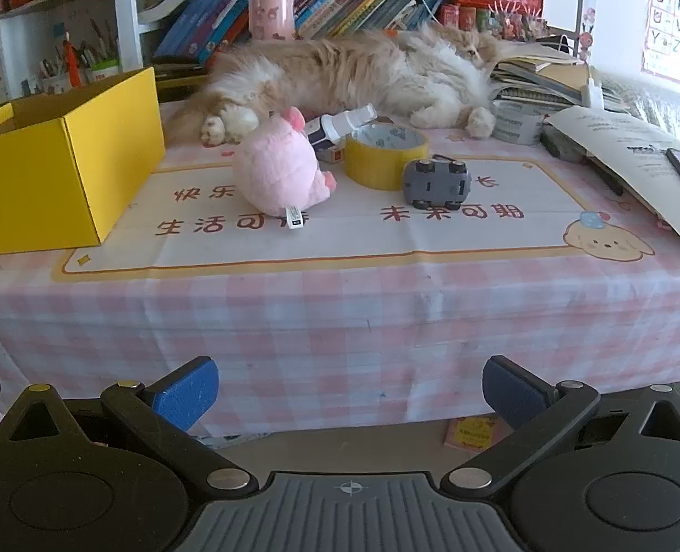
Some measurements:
Tell me if the pink plush pig at (278, 170) is farther away than the fluffy cat at (363, 72). no
Which is farther away in this picture, point (295, 462) or the pink checked table at (363, 303)? point (295, 462)
So how far away from us is the yellow tape roll at (383, 160) in this picture? In millimetres, please. about 371 millimeters
Tell me the distance from the viewpoint to point (475, 59). In millimetres, please. about 580 millimeters
The small white spray bottle at (344, 123) and the pink plush pig at (278, 170): distance? In millimetres, please. about 111 millimeters
